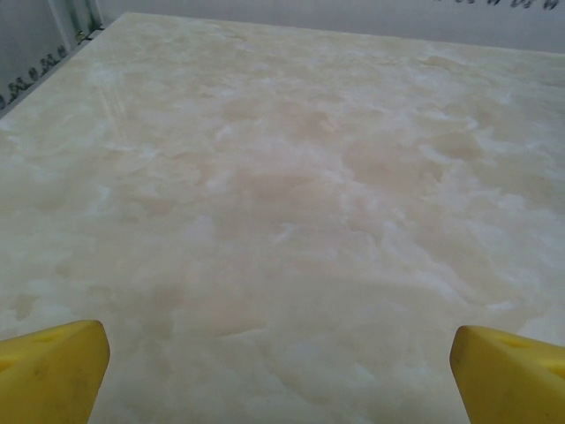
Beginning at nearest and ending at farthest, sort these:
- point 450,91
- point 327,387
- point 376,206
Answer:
point 327,387 < point 376,206 < point 450,91

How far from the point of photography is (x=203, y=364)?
0.152 m

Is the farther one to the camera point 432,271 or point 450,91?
point 450,91

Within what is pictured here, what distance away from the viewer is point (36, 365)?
0.067 metres

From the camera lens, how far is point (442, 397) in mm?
147

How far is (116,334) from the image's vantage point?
160 millimetres

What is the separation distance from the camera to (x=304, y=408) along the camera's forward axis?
142mm

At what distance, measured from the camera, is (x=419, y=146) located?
264mm

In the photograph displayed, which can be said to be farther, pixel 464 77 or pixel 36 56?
pixel 36 56

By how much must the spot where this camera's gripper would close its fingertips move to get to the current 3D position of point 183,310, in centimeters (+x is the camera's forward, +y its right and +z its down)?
(7.5, -4.6, 1.2)

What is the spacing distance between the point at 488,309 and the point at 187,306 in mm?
152

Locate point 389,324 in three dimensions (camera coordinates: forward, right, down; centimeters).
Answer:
(16.8, 5.5, 5.3)

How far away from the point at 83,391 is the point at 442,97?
33.9 centimetres

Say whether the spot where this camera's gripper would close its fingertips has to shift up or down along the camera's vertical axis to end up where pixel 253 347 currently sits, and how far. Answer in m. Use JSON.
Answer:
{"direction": "down", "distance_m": 0.026}

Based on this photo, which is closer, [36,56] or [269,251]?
[269,251]

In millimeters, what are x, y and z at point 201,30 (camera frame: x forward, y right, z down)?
(392, -85, -209)

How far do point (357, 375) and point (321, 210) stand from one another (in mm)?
98

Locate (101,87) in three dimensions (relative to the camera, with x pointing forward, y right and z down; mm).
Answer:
(303, -155, -113)

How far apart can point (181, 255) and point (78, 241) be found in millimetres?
60

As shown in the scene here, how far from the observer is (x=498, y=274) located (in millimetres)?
190

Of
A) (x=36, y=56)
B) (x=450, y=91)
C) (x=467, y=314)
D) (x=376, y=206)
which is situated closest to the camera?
(x=467, y=314)

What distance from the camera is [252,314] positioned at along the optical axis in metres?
0.169

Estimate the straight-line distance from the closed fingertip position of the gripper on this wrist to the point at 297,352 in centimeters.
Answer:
7.0

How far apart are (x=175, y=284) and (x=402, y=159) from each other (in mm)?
179

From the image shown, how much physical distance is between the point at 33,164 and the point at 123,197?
2.95 inches

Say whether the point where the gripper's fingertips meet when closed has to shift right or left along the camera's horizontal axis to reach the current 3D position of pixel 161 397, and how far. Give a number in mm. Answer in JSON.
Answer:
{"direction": "left", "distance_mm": 48}

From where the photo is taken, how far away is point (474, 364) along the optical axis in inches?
3.36
